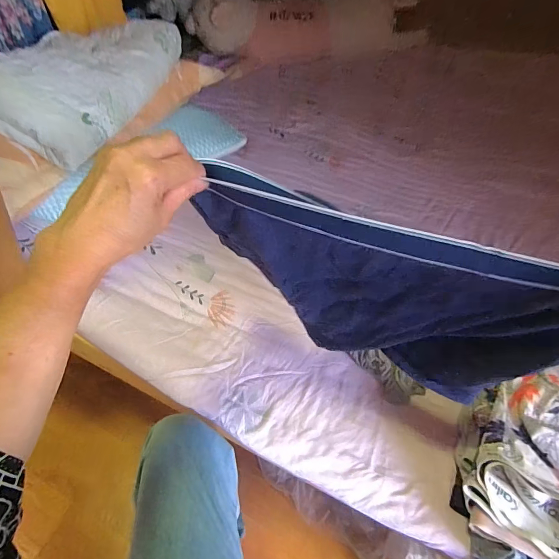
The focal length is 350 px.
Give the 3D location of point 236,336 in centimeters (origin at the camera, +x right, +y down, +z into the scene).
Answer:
(-8.2, 10.7, 63.0)

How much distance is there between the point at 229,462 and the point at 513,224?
2.947 ft

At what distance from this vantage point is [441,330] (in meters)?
0.364

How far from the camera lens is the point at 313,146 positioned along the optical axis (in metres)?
1.099

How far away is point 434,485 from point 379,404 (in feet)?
0.431

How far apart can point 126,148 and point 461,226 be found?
2.924 ft

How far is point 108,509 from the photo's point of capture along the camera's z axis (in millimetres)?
798

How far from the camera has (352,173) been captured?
3.440 feet

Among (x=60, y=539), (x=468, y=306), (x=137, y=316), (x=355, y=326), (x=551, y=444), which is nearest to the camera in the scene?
(x=468, y=306)

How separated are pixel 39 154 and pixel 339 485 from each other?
28.94 inches

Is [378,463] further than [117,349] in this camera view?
No

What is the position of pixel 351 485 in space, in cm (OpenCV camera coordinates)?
(9.9, 29.2, 48.1)

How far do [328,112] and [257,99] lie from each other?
0.266 metres

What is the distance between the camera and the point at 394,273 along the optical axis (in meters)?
0.338

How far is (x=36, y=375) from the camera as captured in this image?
0.753ft

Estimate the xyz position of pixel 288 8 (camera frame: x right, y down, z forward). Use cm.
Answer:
(2.2, -104.0, 146.3)

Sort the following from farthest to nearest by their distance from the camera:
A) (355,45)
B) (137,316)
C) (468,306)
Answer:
(355,45), (137,316), (468,306)

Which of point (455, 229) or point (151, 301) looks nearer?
point (151, 301)

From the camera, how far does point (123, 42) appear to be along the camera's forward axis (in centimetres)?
78.2

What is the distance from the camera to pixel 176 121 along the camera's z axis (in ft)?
2.785

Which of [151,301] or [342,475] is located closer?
[342,475]

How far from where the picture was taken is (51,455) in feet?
2.678

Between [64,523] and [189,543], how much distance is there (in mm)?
606
